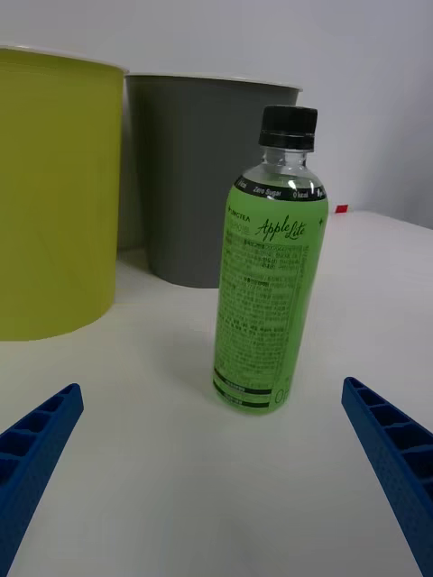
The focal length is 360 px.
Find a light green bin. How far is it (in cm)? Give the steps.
Location: (55, 194)
Opposite edges: (62, 57), (62, 334)
Apparent size = 334 - 57 = 277 px
Physical size: about 22.7 cm
Depth = focal length * physical size / apparent size = 360 * 22.7 / 277 = 29.5 cm
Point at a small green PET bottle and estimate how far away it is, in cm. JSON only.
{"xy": [269, 270], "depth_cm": 20.9}
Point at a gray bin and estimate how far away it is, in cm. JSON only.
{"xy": [198, 176], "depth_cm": 37.5}
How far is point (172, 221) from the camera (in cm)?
41.2
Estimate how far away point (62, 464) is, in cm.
21.5
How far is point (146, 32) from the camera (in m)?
0.440
